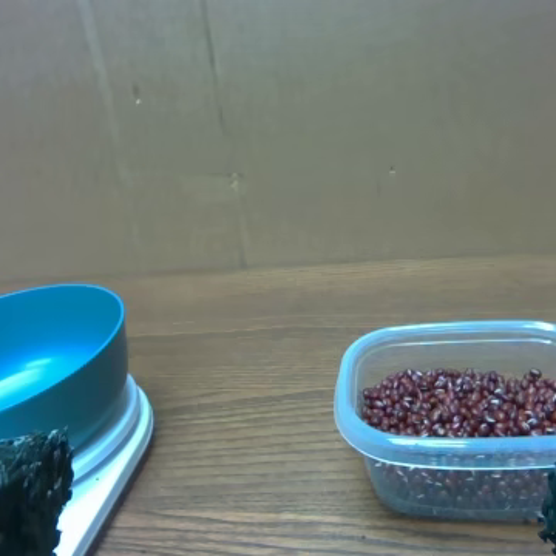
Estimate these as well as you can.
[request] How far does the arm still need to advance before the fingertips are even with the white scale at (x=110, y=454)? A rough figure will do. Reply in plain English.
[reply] Approx. 7 in.
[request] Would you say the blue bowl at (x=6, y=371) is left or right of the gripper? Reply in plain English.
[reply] Left.
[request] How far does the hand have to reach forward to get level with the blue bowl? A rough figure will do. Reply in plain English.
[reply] Around 10 in forward.
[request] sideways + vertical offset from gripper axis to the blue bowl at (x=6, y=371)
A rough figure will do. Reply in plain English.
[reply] In the gripper frame, pointing the fingers straight at the blue bowl at (x=6, y=371) calls for a shift of 10 in left and 6 in down.
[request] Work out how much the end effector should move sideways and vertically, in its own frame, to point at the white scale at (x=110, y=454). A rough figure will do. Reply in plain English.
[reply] Move the gripper 5 in left and 7 in down.
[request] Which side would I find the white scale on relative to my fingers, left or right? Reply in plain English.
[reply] Looks like left.
